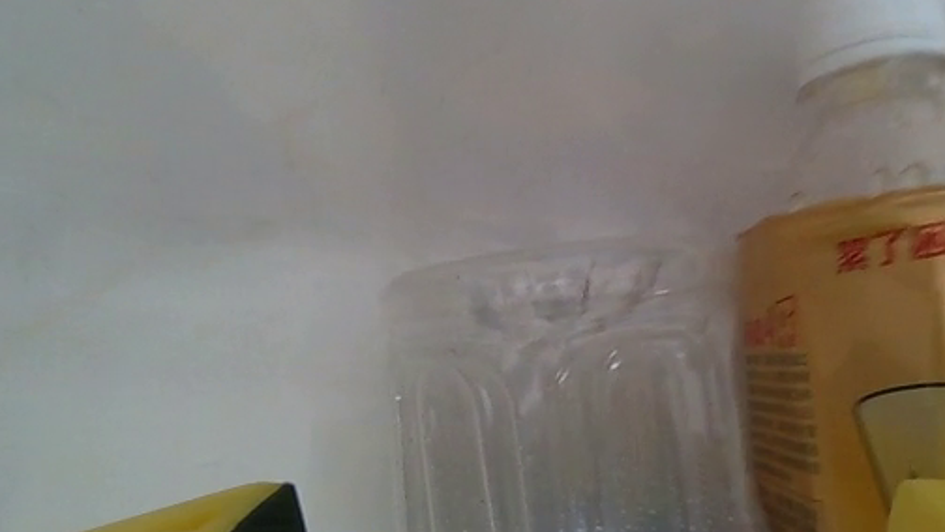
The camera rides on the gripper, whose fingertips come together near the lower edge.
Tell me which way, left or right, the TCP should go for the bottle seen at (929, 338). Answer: right
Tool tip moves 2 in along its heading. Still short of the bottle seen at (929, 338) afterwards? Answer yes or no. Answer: no
